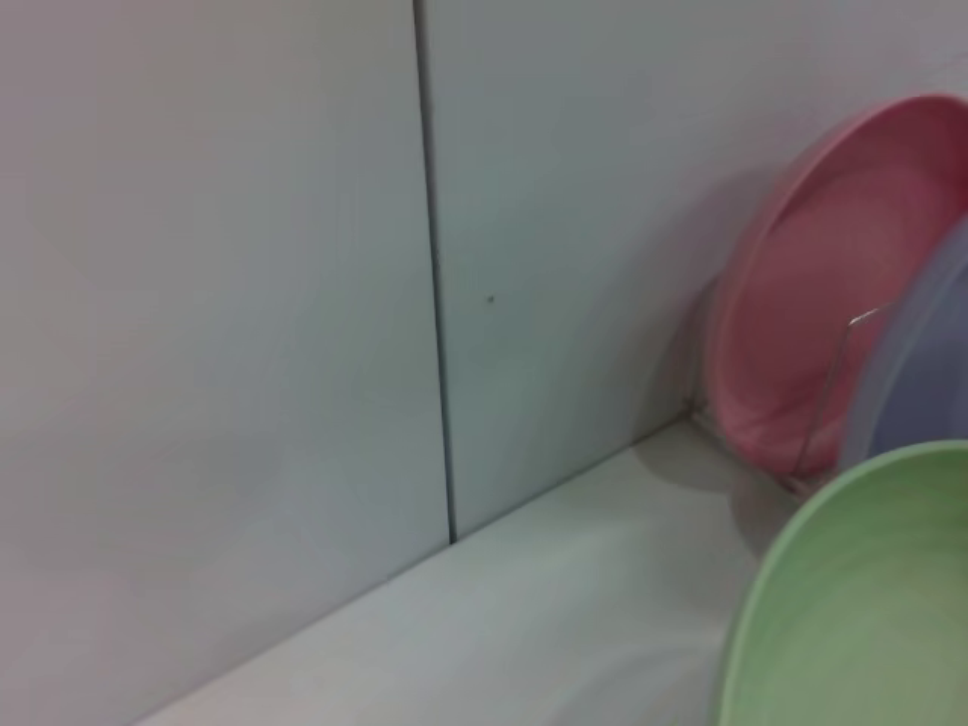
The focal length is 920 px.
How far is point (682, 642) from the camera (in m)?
0.42
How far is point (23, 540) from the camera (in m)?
0.33
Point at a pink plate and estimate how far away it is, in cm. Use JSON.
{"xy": [817, 318], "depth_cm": 48.9}
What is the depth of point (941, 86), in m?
0.56
